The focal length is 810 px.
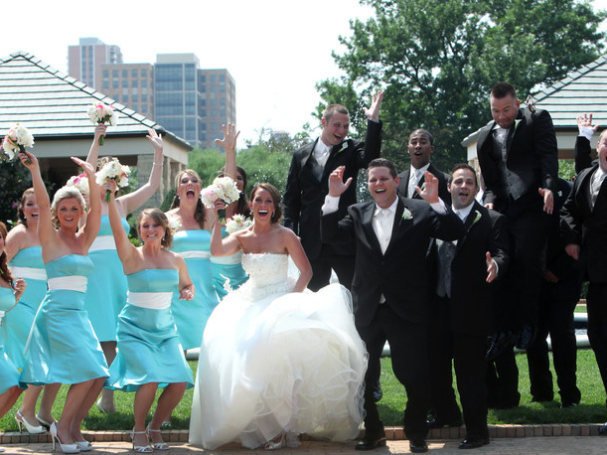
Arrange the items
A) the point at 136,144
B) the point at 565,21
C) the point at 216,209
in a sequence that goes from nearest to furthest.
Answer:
the point at 216,209, the point at 136,144, the point at 565,21

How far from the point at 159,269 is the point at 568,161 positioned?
4168 centimetres

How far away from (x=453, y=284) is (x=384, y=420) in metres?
1.57

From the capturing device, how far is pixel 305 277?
23.8ft

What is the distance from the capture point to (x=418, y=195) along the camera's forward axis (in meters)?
7.85

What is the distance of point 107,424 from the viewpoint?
7.54 m

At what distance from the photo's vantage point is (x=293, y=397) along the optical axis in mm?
6480

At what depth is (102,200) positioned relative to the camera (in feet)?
27.6

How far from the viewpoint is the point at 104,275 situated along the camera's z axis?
8211 mm

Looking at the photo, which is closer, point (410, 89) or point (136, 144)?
point (136, 144)

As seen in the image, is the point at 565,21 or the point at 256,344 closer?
the point at 256,344

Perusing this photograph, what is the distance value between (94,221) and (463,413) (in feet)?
11.7

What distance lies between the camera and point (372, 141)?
24.9ft

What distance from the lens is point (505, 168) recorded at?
7774 mm

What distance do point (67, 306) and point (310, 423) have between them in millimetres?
2256

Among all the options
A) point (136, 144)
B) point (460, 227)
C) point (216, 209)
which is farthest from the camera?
point (136, 144)

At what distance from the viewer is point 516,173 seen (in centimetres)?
768

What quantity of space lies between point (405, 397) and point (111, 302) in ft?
10.6

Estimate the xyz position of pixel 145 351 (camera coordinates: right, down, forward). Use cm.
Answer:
(-131, 103, 683)

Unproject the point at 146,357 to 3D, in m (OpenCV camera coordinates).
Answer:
(-1.30, 1.07, 6.80)

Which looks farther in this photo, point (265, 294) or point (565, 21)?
point (565, 21)

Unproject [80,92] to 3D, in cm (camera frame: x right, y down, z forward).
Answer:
(-622, -376, 2301)

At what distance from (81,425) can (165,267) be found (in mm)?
1730
